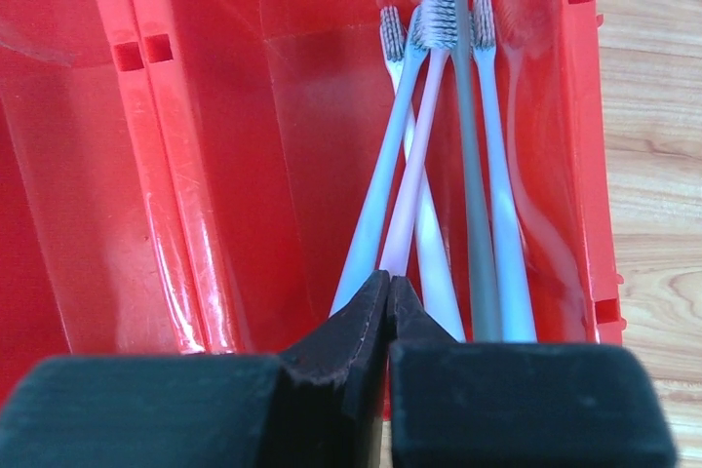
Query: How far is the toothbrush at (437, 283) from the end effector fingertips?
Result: roughly 1.8 cm
